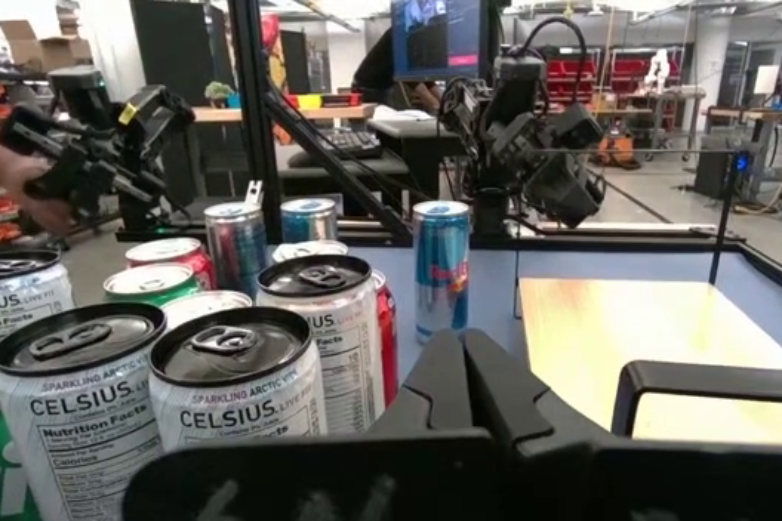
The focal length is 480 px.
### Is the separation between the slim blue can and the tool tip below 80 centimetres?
yes

